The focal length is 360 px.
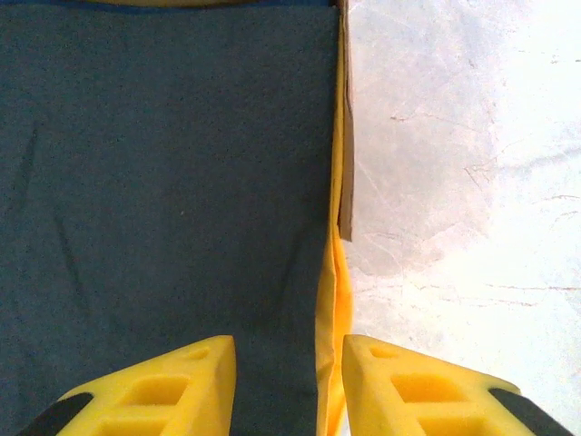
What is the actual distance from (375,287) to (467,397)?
8.0 cm

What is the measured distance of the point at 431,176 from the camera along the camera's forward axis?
0.458 feet

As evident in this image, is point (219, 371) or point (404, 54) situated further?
point (404, 54)

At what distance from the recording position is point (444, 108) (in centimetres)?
13.9

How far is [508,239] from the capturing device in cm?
14.0

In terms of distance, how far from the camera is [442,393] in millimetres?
69

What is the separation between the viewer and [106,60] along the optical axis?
0.327 feet

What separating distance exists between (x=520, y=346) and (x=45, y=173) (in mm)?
180

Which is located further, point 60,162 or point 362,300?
point 362,300

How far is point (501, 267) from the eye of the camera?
0.461 ft

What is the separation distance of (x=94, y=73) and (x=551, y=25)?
0.17m

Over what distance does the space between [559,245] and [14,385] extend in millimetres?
196

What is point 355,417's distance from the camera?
79 mm

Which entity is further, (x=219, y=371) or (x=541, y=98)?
(x=541, y=98)

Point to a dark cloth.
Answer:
[164,181]

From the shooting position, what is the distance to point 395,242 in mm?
140

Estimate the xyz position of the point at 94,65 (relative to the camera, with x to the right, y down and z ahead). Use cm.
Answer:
(-5.4, -4.3, 10.0)

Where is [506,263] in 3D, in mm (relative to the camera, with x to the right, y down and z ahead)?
(88, 18, 141)
